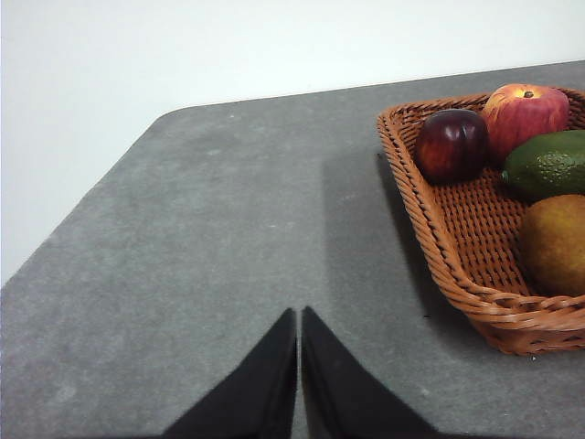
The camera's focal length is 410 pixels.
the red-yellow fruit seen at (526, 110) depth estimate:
34.3 cm
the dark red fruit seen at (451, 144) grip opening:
6.2 cm
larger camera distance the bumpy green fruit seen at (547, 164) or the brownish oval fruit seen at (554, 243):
the bumpy green fruit
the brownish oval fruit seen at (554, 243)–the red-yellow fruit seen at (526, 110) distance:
15.4 cm
